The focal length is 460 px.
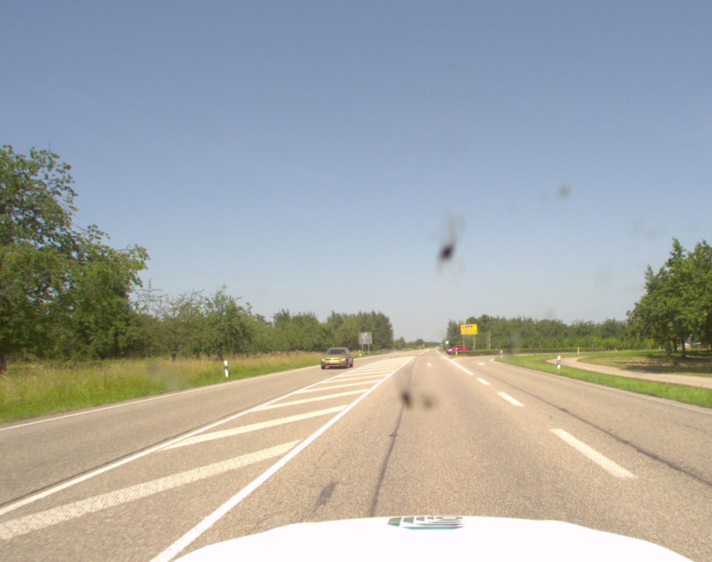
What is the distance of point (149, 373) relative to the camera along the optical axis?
20.8 meters

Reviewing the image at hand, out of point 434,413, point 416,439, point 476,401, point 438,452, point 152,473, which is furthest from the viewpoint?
point 476,401

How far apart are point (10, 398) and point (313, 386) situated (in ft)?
28.6

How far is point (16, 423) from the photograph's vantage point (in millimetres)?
10662

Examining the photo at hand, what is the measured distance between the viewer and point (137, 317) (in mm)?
37603

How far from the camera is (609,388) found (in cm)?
1370

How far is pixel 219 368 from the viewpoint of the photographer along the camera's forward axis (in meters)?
26.9

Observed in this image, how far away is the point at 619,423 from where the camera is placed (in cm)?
761

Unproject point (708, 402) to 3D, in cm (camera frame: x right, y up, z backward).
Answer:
(799, -266, -918)

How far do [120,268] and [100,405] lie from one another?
38.9ft

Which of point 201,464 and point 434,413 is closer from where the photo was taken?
point 201,464

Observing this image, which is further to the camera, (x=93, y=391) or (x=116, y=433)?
(x=93, y=391)

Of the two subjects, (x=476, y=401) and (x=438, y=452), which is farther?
(x=476, y=401)

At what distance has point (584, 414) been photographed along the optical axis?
8748mm

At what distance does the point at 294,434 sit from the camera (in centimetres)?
783

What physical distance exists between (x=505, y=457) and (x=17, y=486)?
5.72m

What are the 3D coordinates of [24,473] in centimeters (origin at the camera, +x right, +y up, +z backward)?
(-403, -238, -607)

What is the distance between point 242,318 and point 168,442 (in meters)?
40.2

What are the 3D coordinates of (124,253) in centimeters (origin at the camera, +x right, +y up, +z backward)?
(-1193, 121, -2672)

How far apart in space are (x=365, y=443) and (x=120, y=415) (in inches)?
276

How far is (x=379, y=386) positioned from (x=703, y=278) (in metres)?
20.0

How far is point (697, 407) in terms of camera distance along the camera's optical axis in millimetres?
9095

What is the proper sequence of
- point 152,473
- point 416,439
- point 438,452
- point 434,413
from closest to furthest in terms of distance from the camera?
point 152,473
point 438,452
point 416,439
point 434,413
